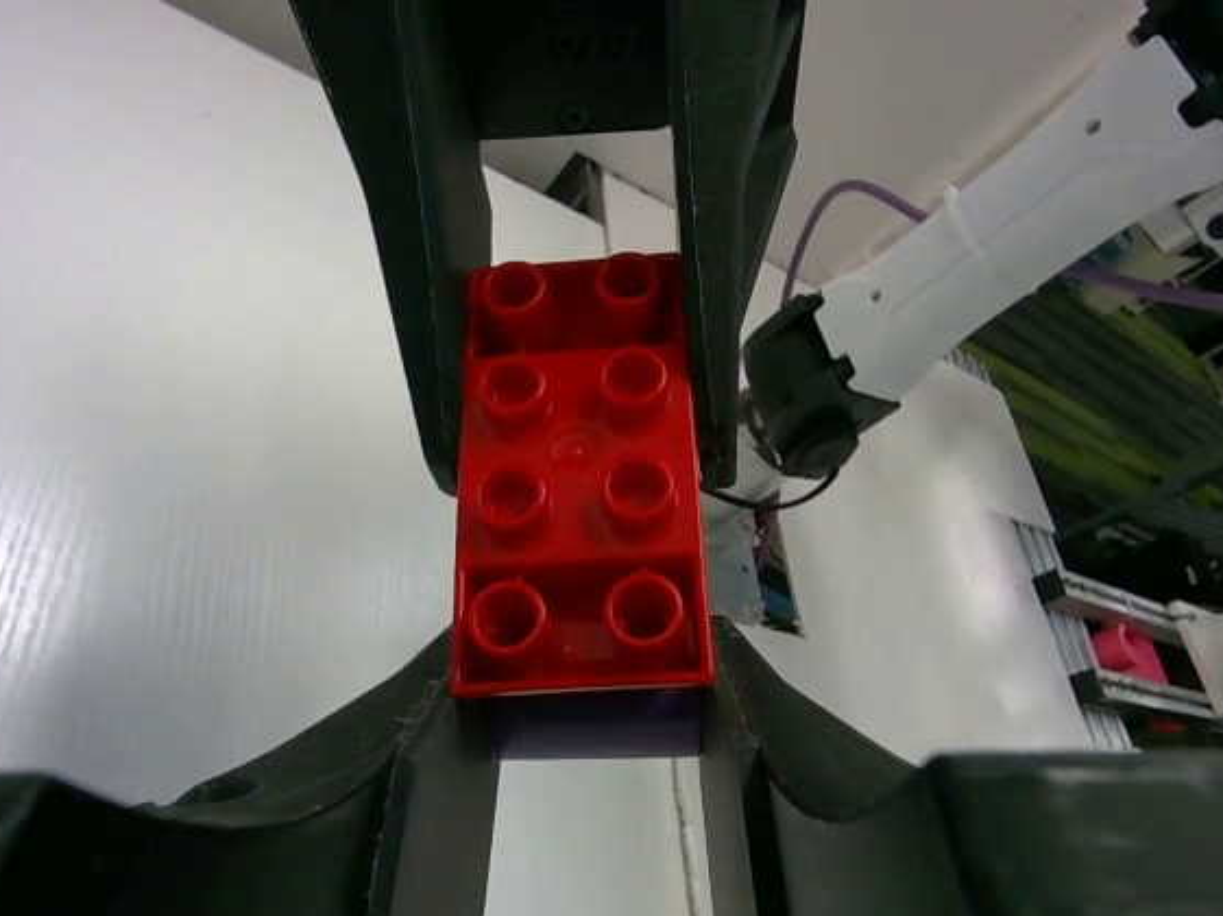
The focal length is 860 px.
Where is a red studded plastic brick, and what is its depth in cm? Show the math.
Pixel: (578, 524)
Edge pixels: (459, 481), (697, 467)
Span in the image = √((697 - 459)² + (481 - 467)²) = 238 px
True span ≈ 3.2 cm
Depth = focal length · true span / span in the image = 860 · 3.2 / 238 = 11.6 cm
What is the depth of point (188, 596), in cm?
36.3
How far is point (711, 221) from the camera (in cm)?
11.2
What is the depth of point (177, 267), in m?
0.434
